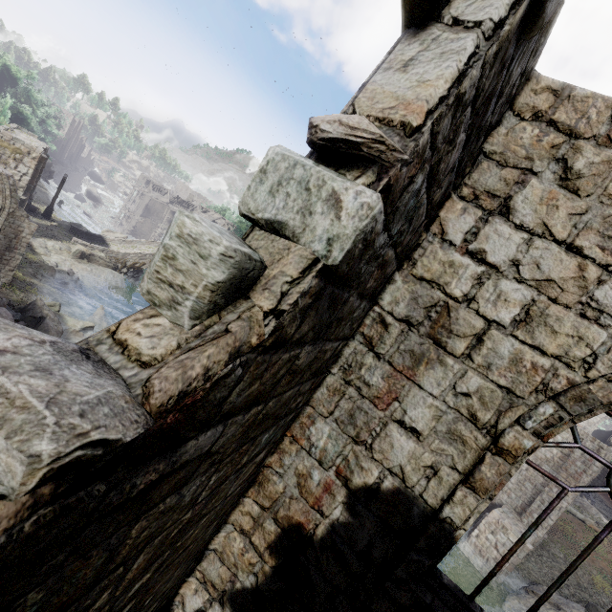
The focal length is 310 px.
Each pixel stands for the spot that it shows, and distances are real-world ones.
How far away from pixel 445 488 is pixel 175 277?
291cm

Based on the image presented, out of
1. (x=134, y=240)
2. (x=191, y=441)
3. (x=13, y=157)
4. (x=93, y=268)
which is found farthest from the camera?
(x=134, y=240)

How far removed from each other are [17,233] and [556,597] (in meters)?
35.4

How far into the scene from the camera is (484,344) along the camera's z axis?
269cm

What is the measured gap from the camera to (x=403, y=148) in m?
1.33

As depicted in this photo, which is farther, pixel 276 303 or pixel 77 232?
pixel 77 232

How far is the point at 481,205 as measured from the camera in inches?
109

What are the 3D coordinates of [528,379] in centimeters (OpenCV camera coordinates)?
(186, 61, 256)

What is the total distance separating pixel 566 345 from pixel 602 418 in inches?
2170

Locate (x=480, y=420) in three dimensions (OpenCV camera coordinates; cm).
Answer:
(152, 99, 266)

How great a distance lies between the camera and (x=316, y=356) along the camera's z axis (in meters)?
2.25

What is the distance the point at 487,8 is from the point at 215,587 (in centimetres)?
529

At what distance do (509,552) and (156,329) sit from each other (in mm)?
3510

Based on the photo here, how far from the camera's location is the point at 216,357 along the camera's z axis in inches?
42.9

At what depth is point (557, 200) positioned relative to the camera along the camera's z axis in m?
2.57

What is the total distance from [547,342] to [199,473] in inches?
109

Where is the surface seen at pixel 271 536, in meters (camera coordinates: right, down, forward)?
(-0.37, 2.45, 3.25)

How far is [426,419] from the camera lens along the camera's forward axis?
2.80 metres

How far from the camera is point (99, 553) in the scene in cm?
115

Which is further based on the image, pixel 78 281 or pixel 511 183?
pixel 78 281

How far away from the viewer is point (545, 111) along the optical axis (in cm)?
264

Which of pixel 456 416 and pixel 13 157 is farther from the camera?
pixel 13 157

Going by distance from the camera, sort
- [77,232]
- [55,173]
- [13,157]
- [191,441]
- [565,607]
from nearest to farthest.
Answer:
[191,441]
[565,607]
[13,157]
[77,232]
[55,173]
